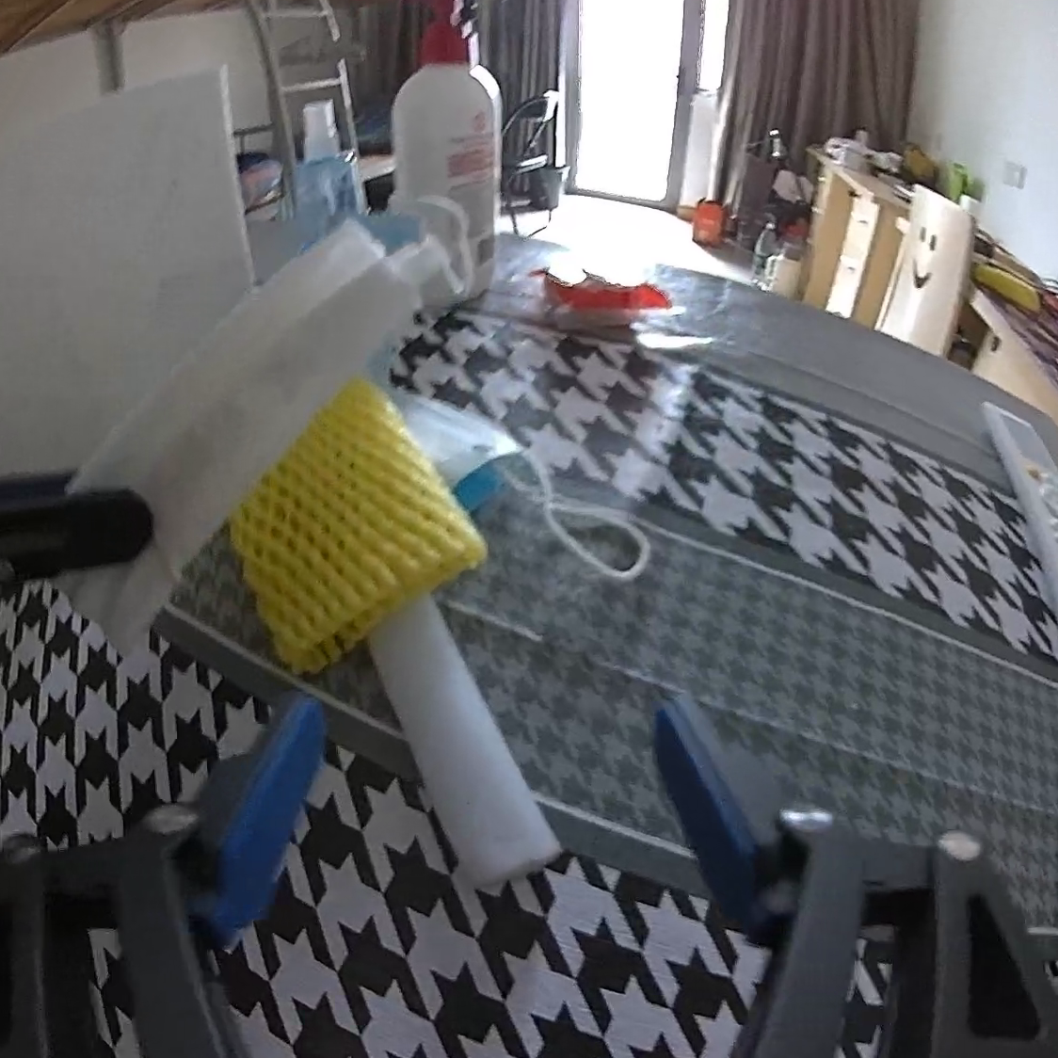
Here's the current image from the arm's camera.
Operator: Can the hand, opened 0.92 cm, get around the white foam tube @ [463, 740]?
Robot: No
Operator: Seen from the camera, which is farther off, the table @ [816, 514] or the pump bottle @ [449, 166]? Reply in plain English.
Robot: My answer is the pump bottle.
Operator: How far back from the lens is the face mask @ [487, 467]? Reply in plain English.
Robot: Close to 19.0 cm.
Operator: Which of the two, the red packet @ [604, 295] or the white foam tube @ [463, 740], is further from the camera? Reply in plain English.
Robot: The red packet.
